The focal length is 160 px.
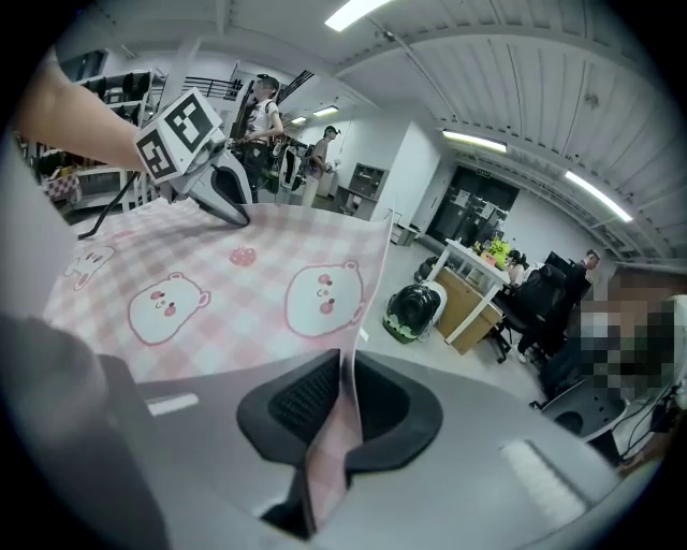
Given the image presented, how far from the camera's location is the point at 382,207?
10.263 ft

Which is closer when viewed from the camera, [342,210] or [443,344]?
[443,344]

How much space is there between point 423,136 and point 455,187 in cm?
215.5

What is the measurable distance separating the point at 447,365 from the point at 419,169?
3593 mm

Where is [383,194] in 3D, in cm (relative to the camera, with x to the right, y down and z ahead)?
(71.0, -144.8, 292.8)

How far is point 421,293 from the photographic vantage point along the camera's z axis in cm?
106.9

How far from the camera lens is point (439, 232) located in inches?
177.97

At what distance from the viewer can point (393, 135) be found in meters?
2.492

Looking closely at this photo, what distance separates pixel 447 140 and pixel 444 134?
43.54 inches

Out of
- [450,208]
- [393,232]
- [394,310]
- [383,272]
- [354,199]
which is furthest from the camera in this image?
[450,208]

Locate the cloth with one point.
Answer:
[214, 280]

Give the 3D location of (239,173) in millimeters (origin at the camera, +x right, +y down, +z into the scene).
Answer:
(-156, -141, 191)

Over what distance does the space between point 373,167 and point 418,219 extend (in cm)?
226.9

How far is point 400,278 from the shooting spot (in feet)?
6.908

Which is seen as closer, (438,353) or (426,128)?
(438,353)

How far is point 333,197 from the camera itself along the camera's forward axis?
389.5 cm

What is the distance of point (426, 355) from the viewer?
1.119m

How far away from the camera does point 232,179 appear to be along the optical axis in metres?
0.191
